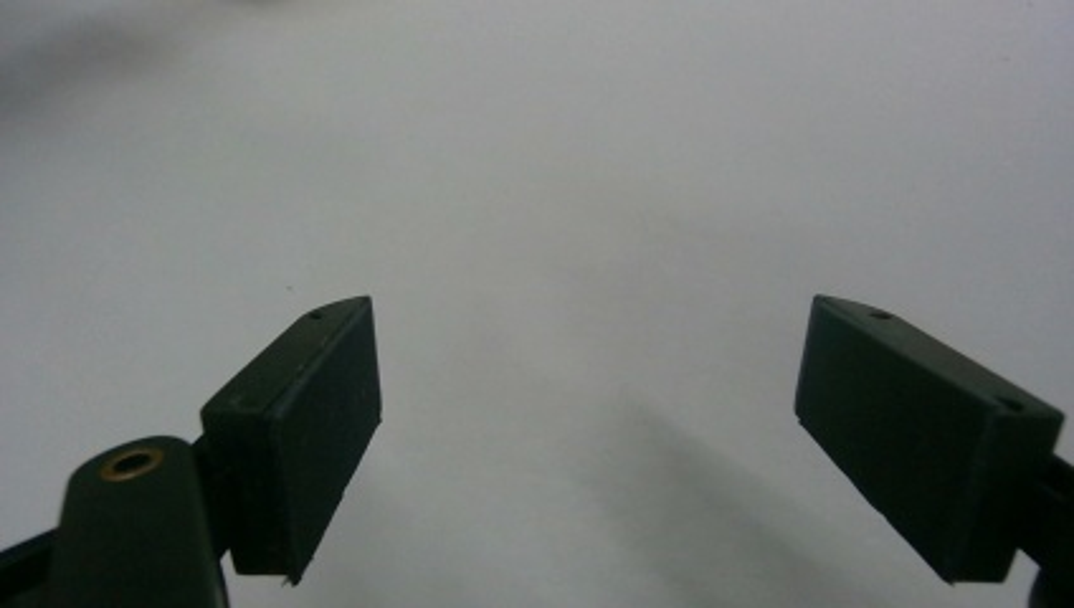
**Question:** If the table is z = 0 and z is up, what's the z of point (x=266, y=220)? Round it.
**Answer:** 0 centimetres

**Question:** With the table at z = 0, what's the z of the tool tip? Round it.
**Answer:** 4 centimetres

